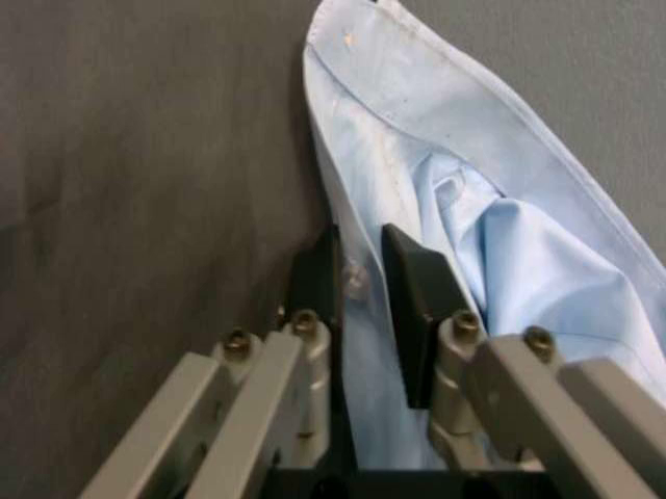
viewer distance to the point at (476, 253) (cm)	18.2
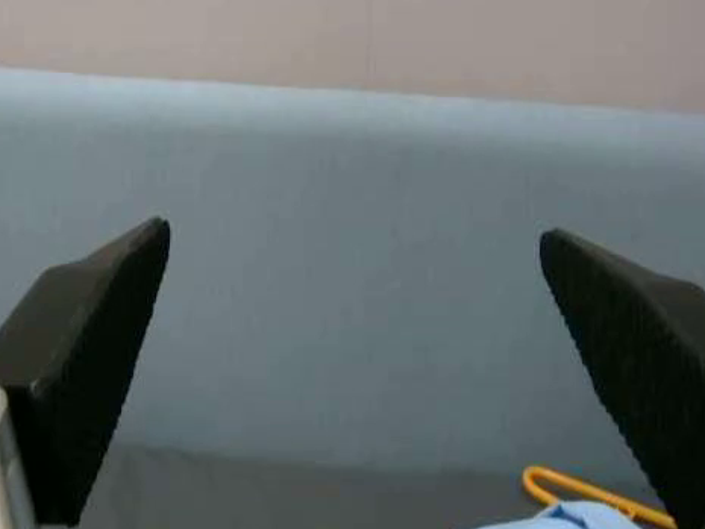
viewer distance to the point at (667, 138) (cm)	63.6
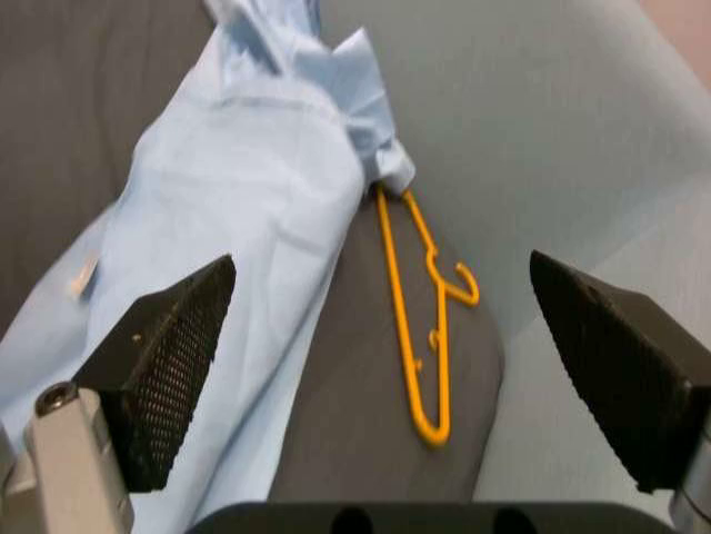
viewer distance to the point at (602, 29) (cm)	23.1
